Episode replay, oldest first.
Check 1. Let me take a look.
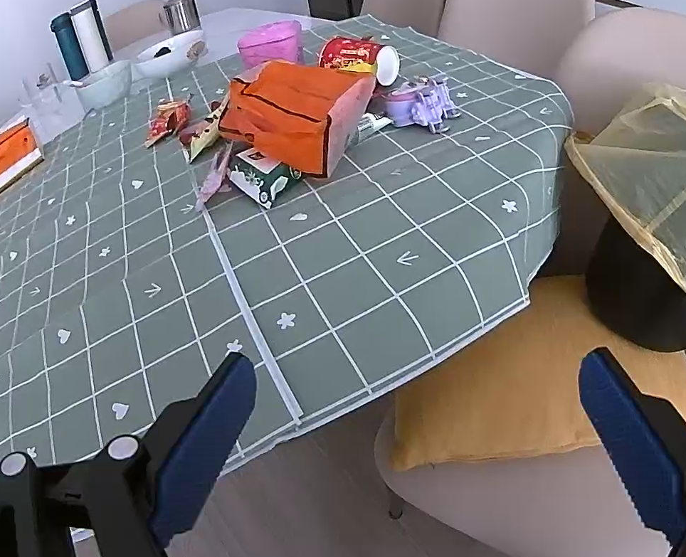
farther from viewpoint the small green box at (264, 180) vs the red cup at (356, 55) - the red cup
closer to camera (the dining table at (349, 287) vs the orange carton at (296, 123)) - the dining table
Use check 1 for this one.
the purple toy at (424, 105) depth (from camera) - 41.6 cm
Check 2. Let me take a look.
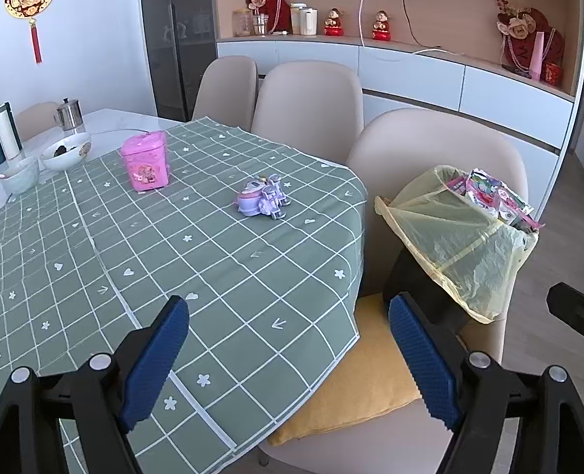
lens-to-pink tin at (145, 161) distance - 48.1 cm
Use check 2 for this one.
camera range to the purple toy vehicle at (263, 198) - 43.4 cm
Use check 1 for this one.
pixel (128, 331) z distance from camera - 32.2 cm
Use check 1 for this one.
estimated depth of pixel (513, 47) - 93.5 cm
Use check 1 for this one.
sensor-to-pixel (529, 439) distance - 44.3 cm
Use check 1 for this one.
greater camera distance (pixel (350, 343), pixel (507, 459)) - pixel (507, 459)
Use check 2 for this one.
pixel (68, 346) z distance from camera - 27.2 cm
